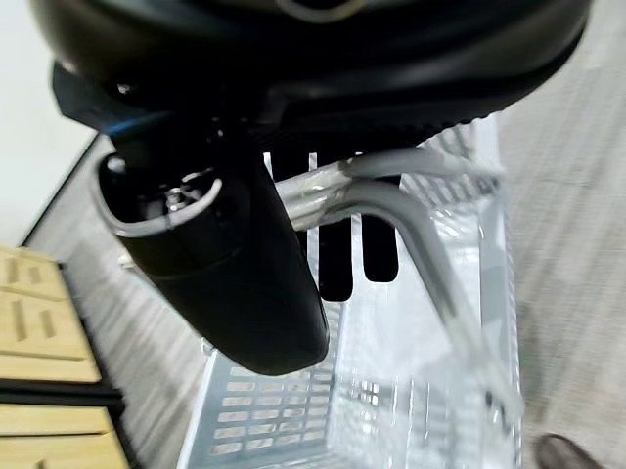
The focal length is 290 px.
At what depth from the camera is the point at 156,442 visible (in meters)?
0.916

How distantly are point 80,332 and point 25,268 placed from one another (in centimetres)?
59.3

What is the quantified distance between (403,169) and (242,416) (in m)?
0.301

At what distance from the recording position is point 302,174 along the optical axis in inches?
4.09

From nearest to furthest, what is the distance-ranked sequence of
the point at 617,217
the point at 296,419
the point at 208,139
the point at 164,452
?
the point at 208,139 → the point at 296,419 → the point at 617,217 → the point at 164,452

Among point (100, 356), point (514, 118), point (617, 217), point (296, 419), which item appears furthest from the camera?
point (100, 356)

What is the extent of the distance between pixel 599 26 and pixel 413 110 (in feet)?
3.151

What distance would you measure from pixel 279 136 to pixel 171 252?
0.114 ft

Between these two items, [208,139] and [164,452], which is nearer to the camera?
[208,139]

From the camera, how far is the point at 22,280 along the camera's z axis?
51.52 inches

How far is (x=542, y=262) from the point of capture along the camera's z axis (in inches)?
21.04

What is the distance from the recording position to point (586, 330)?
1.534 ft

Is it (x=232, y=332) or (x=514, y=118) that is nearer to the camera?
(x=232, y=332)

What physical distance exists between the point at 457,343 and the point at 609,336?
1.613ft

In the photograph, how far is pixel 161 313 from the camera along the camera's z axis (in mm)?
1159

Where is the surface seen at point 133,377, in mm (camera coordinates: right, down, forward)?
(-667, 506, 1101)

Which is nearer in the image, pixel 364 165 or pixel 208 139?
pixel 208 139

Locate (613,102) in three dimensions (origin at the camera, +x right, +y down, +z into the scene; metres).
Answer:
(0.593, -0.276, 0.564)

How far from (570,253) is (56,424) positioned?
4.189ft

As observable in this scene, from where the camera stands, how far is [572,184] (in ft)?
1.819

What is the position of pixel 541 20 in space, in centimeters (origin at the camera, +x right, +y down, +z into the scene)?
(3.8, -3.7, 4.8)

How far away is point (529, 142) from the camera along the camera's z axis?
2.060 feet

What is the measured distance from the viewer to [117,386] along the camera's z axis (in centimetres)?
113.4
